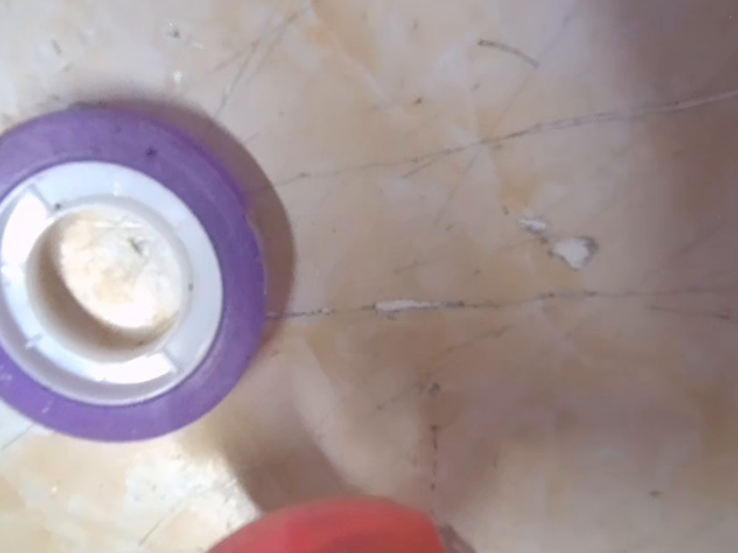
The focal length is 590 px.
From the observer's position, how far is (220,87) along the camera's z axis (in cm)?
9.9

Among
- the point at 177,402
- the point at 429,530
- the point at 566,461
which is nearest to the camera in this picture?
the point at 429,530

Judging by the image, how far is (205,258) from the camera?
101mm

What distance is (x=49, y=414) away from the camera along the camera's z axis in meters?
0.103

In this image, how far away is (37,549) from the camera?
11.8 centimetres

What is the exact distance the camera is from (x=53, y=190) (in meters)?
0.095

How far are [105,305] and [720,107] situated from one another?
0.116 metres

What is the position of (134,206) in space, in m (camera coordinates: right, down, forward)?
(-0.040, -0.011, 0.097)

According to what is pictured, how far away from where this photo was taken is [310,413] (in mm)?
117

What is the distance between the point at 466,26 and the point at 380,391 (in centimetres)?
6.4

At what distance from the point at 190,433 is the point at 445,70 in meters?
0.080

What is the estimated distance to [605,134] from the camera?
11.0 cm

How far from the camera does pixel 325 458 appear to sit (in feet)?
0.395

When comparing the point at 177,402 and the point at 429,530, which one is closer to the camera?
the point at 429,530

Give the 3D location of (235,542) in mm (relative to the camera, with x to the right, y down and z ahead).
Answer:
(-18, 33, 77)

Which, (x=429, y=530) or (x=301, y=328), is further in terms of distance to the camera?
(x=301, y=328)

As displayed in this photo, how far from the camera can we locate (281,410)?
0.382 ft

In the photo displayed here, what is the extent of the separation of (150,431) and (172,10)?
0.070m

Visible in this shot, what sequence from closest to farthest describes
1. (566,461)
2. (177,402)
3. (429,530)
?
(429,530) < (177,402) < (566,461)

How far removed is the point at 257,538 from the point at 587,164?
0.082 metres

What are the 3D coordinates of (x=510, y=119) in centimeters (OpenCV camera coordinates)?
(2.5, -2.6, 10.7)

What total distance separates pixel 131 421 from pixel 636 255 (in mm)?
99

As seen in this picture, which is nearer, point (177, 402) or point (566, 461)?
point (177, 402)
